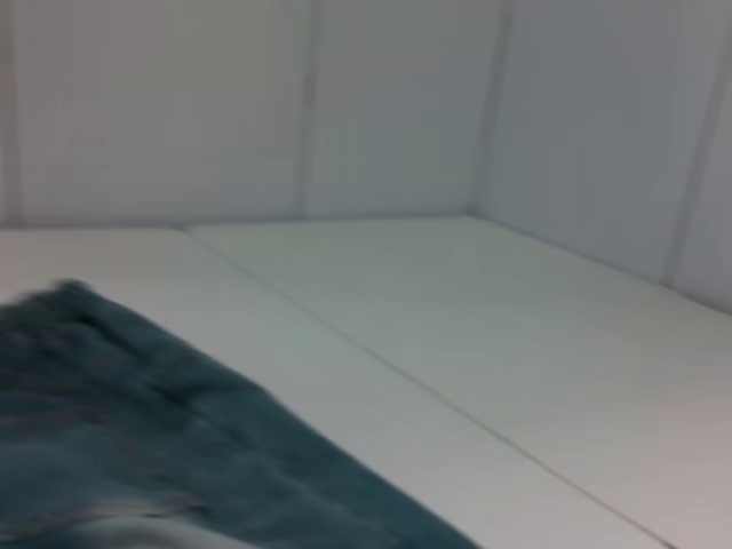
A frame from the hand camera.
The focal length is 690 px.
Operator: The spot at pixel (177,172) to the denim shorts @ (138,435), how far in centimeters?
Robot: 51.8 cm
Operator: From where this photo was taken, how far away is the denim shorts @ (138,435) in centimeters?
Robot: 43.4 cm
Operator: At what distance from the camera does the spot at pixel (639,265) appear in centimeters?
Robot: 98.2 cm
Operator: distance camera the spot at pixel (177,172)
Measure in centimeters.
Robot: 88.6 cm
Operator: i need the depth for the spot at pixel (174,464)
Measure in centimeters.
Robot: 40.9 cm
